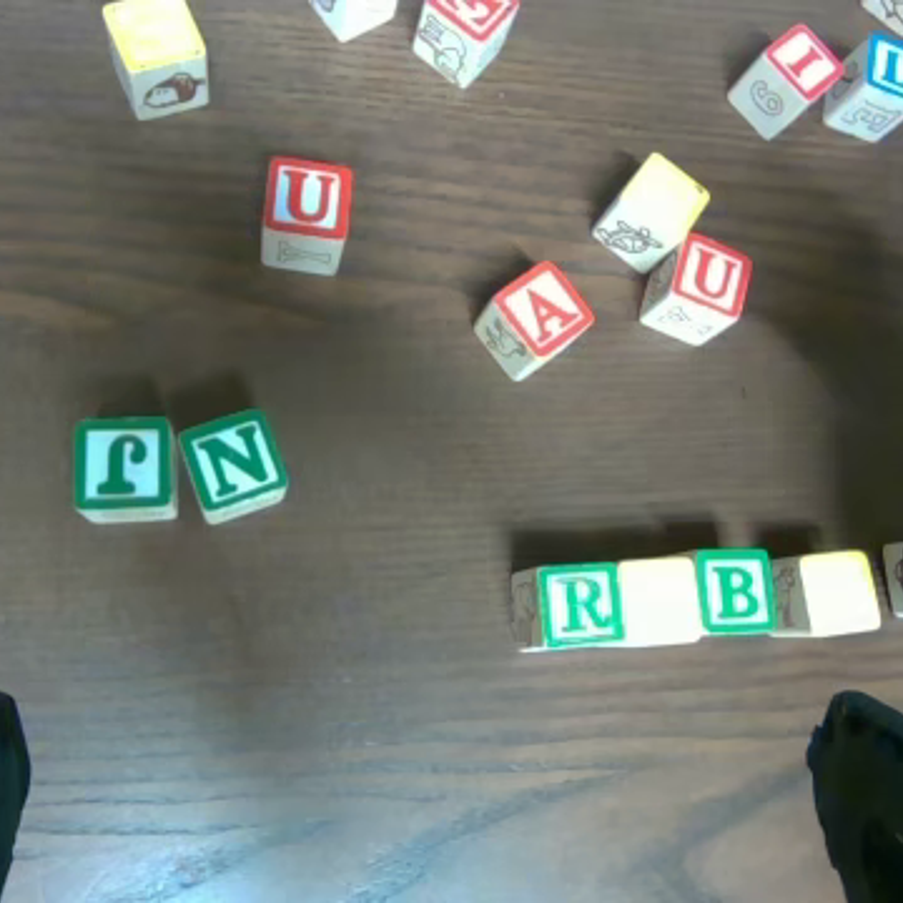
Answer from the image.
Along the camera's viewing axis, the green cube at (x=124, y=465) is 0.261 m out.
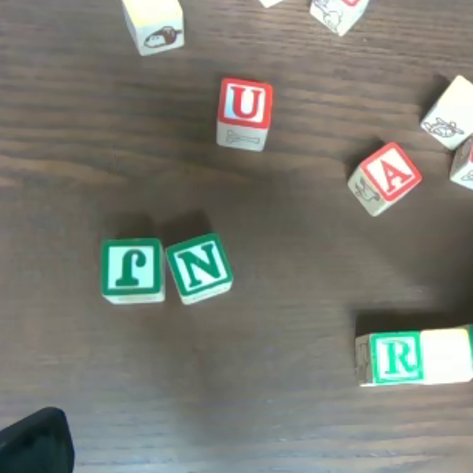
Along the camera's viewing axis, the green cube at (x=132, y=274) is 0.261 m out.
